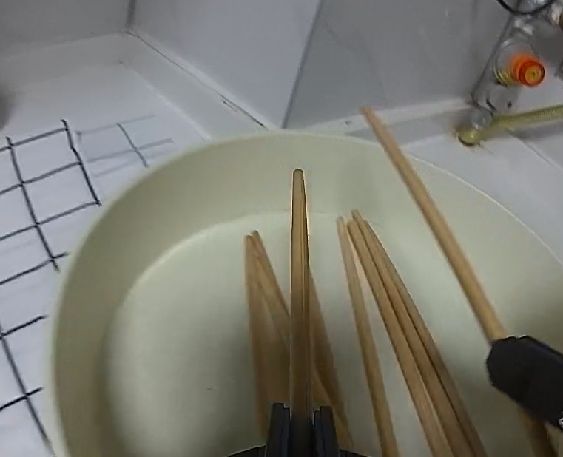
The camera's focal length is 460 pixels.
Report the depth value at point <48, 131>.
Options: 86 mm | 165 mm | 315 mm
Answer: 315 mm
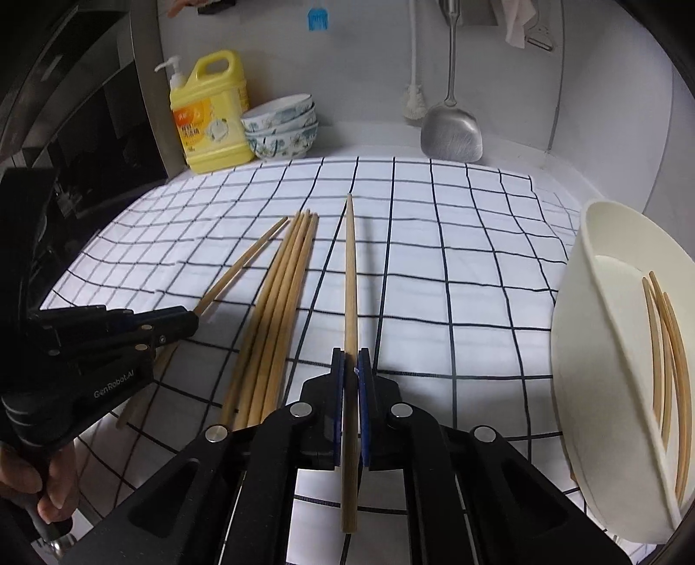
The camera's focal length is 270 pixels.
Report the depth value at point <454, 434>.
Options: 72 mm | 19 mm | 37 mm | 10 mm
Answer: 72 mm
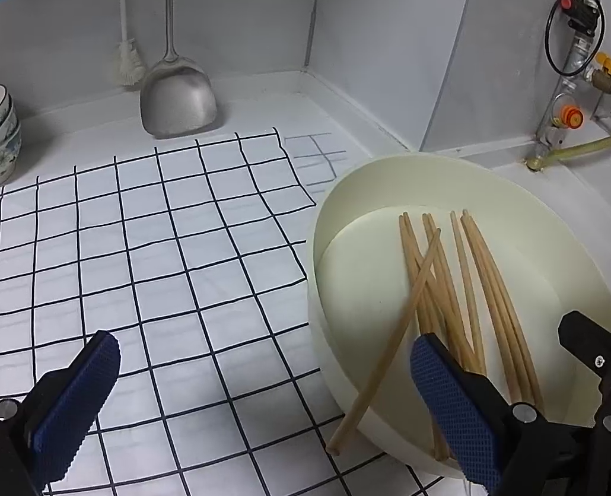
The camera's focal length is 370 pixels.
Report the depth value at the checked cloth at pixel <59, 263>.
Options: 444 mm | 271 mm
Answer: 271 mm
